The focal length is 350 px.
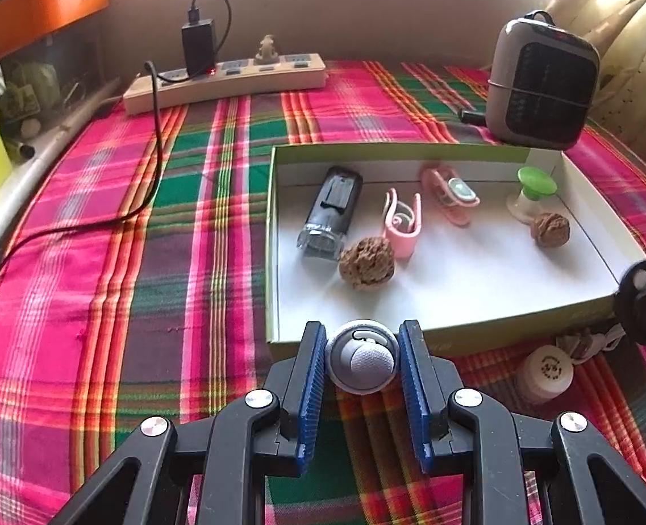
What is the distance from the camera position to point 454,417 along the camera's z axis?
0.245 feet

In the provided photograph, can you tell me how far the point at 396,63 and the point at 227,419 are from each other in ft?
1.779

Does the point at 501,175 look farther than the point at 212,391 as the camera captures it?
Yes

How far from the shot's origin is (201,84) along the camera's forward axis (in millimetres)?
354

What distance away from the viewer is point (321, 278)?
19.6 cm

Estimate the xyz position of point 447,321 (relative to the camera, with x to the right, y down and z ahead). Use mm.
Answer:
(66, 32, 177)

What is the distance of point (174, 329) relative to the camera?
0.576 ft

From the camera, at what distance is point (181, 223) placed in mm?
228

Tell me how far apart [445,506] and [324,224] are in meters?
0.156

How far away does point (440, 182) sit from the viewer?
22.5cm

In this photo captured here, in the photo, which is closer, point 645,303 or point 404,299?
point 645,303

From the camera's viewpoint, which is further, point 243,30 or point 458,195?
point 243,30

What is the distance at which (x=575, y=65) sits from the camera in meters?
0.228

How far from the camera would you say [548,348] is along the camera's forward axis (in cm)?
14.4

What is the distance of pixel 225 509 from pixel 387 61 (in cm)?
57.2

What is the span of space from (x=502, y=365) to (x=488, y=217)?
0.115 m

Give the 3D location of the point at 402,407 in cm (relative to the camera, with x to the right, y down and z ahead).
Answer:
(3.5, 6.7, 14.9)
